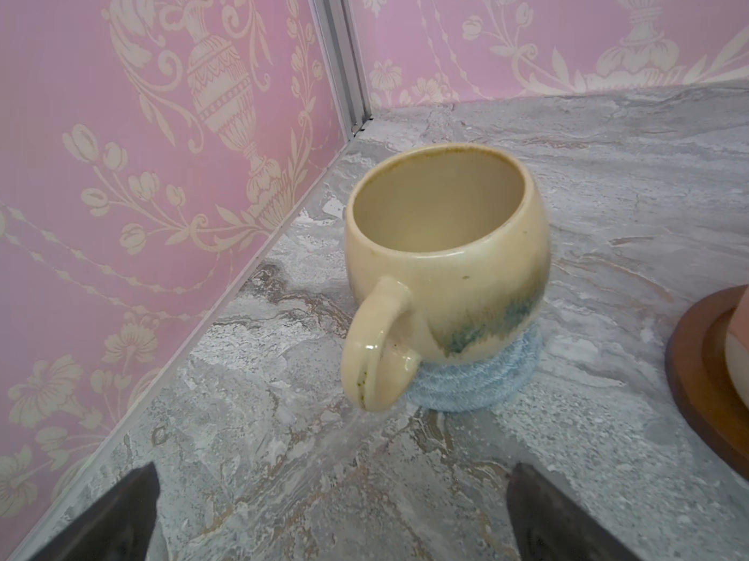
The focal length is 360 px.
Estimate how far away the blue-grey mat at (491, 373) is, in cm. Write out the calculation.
True size ≈ 7.3 cm
Edge pixels: (411, 402), (539, 356)
Size in pixels = √((539 − 411)² + (402 − 356)²) = 136 px
Depth = focal length × true size ÷ size in pixels = 360 × 7.3 ÷ 136 = 19.3 cm
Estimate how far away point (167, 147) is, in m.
0.322
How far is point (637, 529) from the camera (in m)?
0.145
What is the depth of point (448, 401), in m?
0.194
